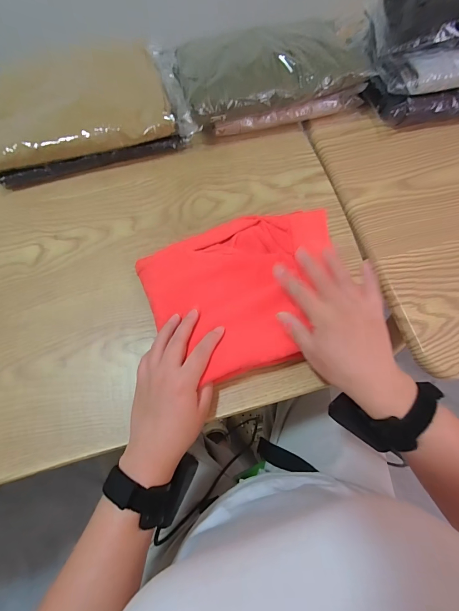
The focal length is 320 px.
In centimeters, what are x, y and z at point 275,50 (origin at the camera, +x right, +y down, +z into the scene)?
(6.8, -37.2, 46.2)

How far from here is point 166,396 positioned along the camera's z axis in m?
0.309

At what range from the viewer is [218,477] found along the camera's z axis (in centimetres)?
54.6

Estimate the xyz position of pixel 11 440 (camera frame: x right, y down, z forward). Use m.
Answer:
(-0.235, 0.146, 0.345)

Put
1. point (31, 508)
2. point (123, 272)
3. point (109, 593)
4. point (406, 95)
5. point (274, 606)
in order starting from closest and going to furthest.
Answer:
point (274, 606) → point (109, 593) → point (123, 272) → point (406, 95) → point (31, 508)

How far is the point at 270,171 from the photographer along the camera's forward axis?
479 mm

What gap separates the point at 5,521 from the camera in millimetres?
954

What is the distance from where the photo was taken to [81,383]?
367mm

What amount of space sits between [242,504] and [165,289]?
280 mm

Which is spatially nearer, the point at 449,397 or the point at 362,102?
the point at 362,102

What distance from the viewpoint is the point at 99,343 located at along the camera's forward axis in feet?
1.258

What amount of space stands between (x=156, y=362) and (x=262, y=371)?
12.0 centimetres

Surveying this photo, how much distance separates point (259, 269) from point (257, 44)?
35.6cm

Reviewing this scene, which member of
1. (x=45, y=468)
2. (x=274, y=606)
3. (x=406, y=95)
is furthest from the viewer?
(x=406, y=95)

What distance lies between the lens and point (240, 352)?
13.32 inches

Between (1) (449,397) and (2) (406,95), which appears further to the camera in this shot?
(1) (449,397)

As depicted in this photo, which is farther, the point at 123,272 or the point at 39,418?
the point at 123,272

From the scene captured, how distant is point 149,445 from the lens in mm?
301

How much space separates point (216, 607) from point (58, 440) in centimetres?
23.8

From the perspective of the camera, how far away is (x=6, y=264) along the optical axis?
1.391 ft

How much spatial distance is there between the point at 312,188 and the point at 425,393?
0.315 m

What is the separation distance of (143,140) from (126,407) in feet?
1.206

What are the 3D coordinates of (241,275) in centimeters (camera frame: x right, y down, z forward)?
(1.4, -3.5, 36.6)
